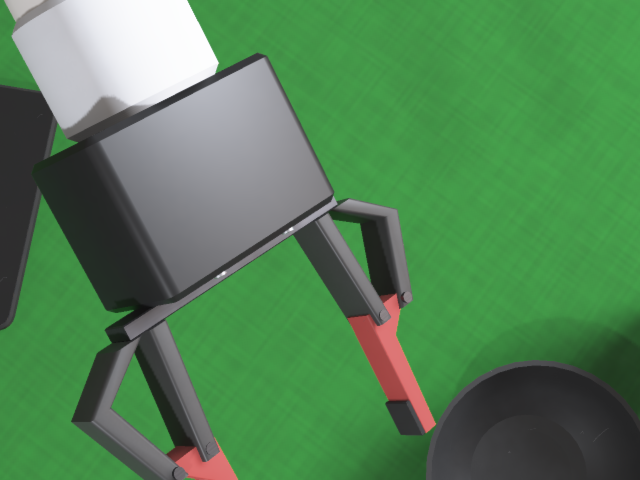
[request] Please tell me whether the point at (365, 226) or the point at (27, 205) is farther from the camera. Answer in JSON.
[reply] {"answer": "point at (27, 205)"}
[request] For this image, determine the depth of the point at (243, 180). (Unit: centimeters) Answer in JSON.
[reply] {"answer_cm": 38.1}
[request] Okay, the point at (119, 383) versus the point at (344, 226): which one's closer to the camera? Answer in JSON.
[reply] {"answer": "point at (119, 383)"}
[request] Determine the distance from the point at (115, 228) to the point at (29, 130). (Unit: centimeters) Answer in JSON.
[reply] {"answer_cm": 32.3}
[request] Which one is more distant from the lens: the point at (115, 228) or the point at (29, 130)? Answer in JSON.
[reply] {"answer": "point at (29, 130)"}
